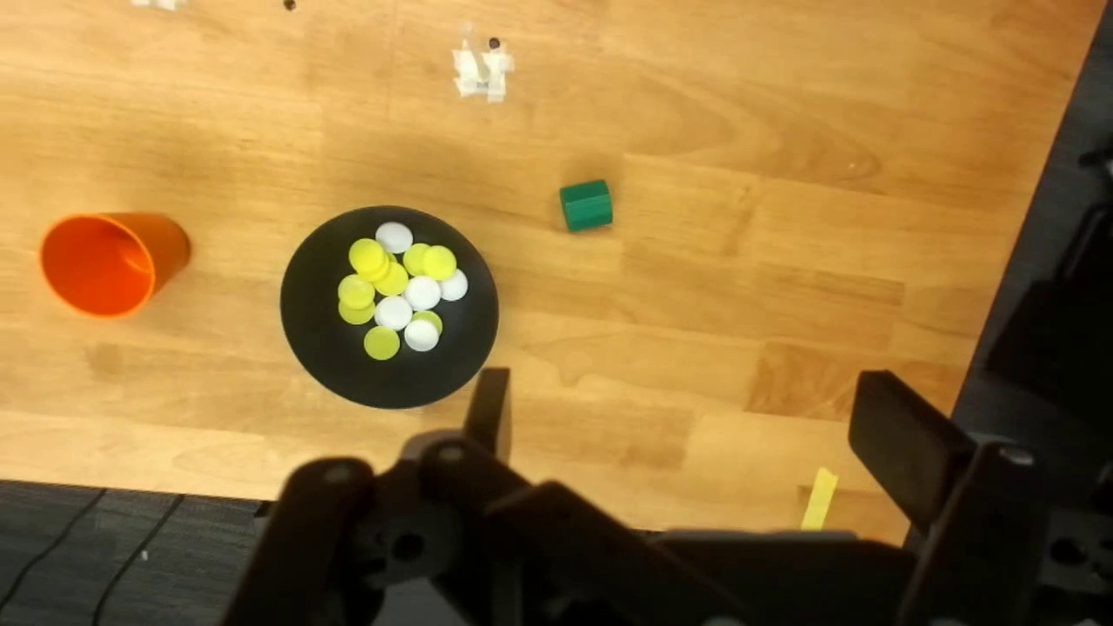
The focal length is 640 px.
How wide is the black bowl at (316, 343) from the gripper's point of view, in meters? 0.171 meters wide.
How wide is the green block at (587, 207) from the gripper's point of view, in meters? 0.041 meters wide.
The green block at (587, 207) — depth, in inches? Somewhere near 20.6 inches.
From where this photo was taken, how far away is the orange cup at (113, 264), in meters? Estimated at 0.516 meters.
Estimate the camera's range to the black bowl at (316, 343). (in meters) Maybe 0.532 meters.
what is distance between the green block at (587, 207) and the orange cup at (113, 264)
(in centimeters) About 38.6 centimeters, straight-line.
